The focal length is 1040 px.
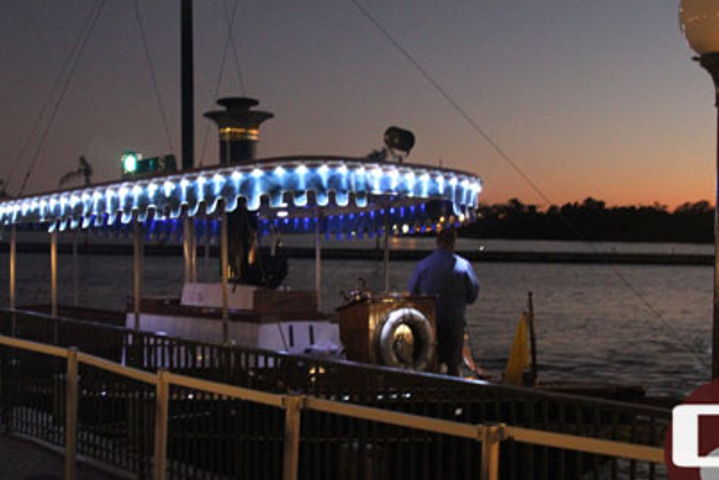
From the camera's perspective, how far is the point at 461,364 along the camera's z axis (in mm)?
13240

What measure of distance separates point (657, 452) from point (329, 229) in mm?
15258

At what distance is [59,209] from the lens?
588 inches

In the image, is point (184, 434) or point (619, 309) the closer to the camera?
point (184, 434)

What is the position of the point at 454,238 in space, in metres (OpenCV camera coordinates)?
(1.13, -0.02, 12.54)

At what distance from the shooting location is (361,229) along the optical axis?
19.3 m

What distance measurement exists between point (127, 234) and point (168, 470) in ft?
40.5

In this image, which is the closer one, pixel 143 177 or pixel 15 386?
pixel 15 386

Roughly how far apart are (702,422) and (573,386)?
9221 mm

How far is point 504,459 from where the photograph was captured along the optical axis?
7.73m

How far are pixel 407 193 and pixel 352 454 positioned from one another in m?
5.79

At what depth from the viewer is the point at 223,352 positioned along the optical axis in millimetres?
8027

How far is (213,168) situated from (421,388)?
5.77 meters

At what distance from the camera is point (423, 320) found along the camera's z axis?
39.1 feet

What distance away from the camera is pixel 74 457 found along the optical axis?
26.5 ft

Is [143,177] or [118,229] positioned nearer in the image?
[143,177]

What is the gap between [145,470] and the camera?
8708mm

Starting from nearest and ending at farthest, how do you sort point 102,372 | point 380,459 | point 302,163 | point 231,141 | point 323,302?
1. point 380,459
2. point 102,372
3. point 302,163
4. point 231,141
5. point 323,302

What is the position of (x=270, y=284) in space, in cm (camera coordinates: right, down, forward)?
(-132, 66, 1533)

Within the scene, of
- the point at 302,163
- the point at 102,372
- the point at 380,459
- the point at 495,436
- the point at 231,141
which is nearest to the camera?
the point at 495,436

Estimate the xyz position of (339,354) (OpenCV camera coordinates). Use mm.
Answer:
(-251, 1429, 13080)

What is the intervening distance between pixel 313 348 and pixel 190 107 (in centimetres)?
1357

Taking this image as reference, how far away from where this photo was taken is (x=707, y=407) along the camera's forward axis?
4.23m
